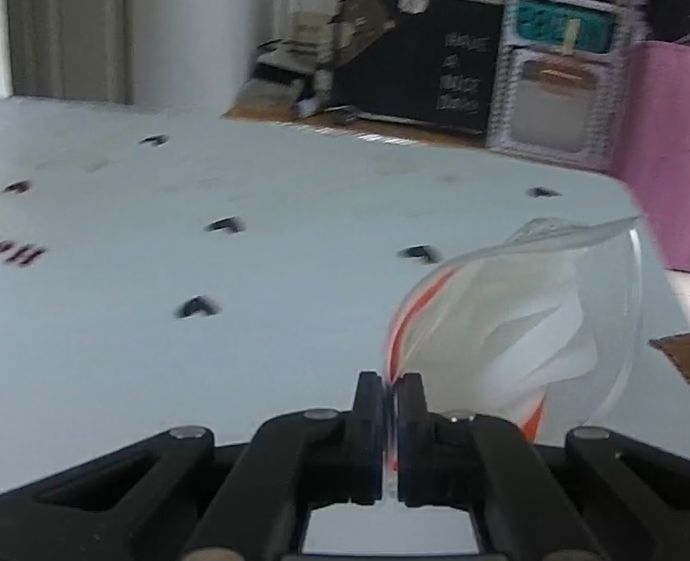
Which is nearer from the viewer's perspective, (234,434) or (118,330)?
(234,434)

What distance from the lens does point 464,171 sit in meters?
0.608

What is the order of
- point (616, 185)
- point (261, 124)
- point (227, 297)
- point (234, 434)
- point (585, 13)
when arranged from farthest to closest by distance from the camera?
point (585, 13), point (261, 124), point (616, 185), point (227, 297), point (234, 434)

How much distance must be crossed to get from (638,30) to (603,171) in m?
0.531

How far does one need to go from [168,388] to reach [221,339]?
5.1 centimetres

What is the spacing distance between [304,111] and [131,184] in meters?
1.777

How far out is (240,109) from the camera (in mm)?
2285

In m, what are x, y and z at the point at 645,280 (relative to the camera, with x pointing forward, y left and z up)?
(0.450, -0.241, -0.002)

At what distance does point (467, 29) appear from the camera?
6.415ft

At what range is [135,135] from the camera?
0.650 metres

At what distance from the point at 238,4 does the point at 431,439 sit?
2325 mm

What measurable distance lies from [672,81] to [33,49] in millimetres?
2513

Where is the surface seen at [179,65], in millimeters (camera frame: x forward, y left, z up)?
(2184, 648, 810)

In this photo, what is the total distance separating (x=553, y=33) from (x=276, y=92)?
44.04 inches

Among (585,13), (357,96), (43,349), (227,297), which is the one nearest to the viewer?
(43,349)

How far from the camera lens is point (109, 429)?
0.965 feet

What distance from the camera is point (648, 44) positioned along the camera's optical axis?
1.621 m

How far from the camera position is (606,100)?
1882mm

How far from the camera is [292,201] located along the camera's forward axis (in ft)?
1.739

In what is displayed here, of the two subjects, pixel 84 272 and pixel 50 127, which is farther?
pixel 50 127

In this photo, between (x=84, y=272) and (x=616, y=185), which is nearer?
(x=84, y=272)

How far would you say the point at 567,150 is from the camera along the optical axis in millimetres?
2024

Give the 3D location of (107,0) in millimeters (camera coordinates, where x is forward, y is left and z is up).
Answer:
(2119, 968, 1091)
